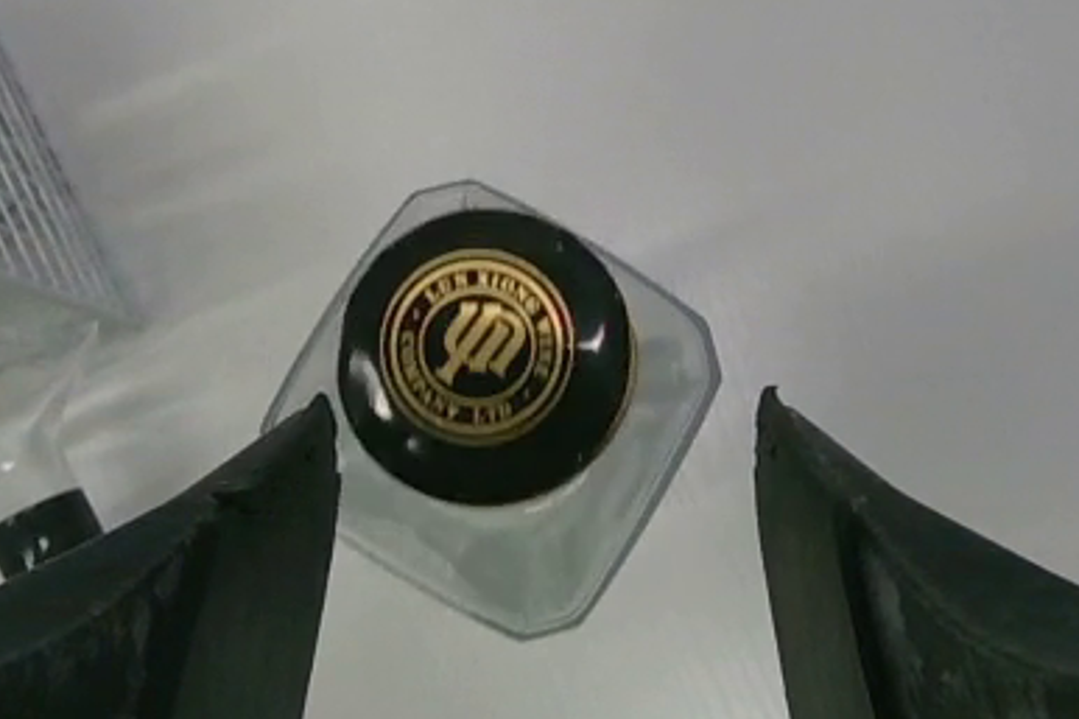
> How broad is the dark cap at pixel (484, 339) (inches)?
about 1 in
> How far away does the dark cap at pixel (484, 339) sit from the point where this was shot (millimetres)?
about 103 mm
